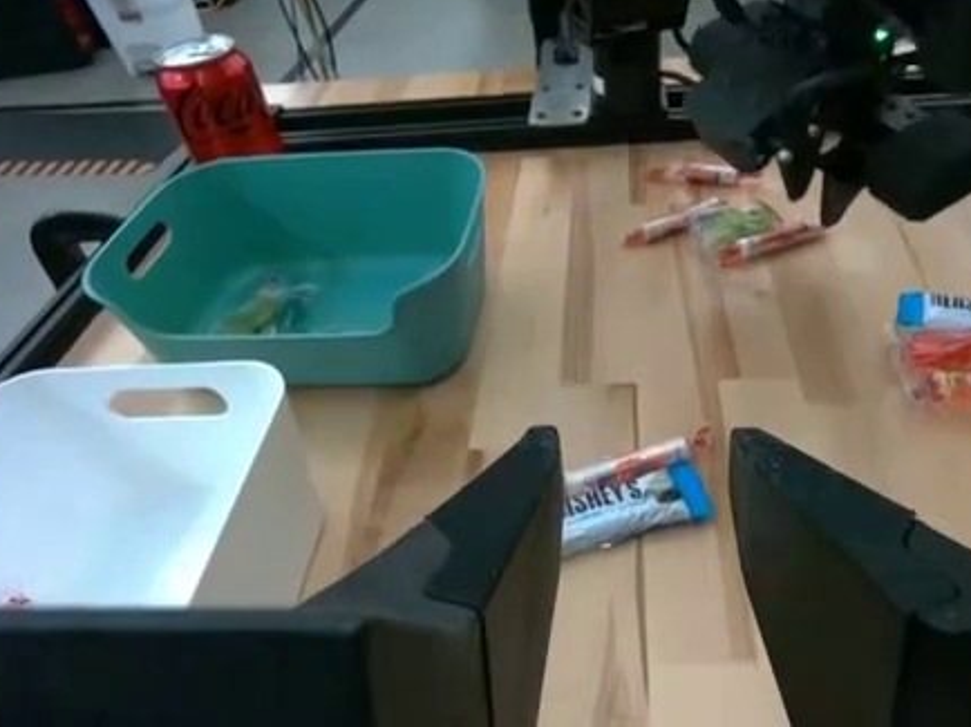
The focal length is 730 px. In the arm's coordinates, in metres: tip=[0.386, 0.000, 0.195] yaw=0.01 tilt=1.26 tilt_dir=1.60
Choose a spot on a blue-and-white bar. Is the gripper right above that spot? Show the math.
Blue-and-white bar: at (632, 493)
Where the gripper would land: below the picture
Error right in the picture ~ -0.001 m
Error up in the picture ~ 0.141 m
Picture right, in the arm's axes = (cos(yaw), sin(yaw)) = (cos(0.01), sin(0.01)) = (1.000, 0.010)
Picture up, in the arm's axes = (-sin(yaw), cos(yaw)) = (-0.010, 1.000)
Move = error right * picture right + error up * picture up = -0.001 * (1.000, 0.010) + 0.141 * (-0.010, 1.000) = (-0.002, 0.141) m
New position = tip + move = (0.386, 0.000) + (-0.002, 0.141) = (0.384, 0.141) m
Length of the move = sqrt((-0.002)**2 + 0.141**2) = 0.141 m
Lined up (within 0.02 m)? 0.141 >= 0.02, so no
